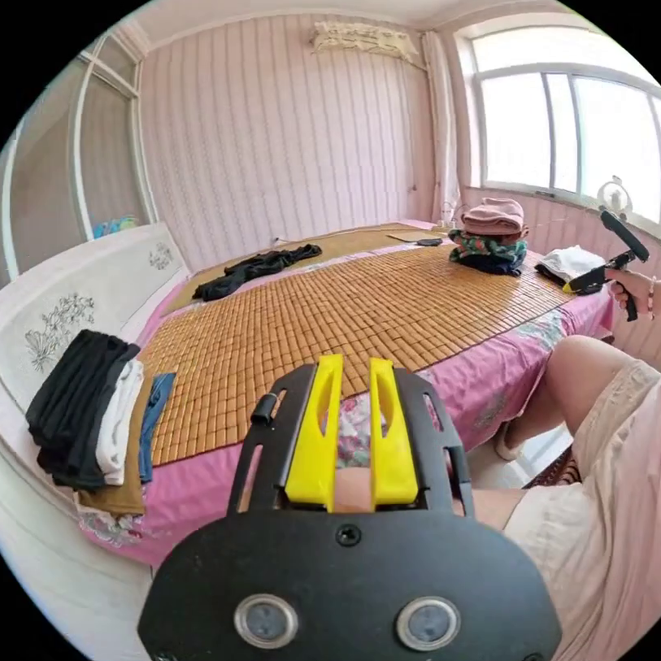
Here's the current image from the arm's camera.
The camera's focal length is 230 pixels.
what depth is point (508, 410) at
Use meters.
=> 0.510
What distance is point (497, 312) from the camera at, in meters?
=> 0.628
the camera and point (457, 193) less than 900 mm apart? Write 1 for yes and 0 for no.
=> 0
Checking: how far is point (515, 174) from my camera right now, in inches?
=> 60.1
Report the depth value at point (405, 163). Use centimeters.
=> 210.9
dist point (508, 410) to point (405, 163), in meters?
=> 2.664
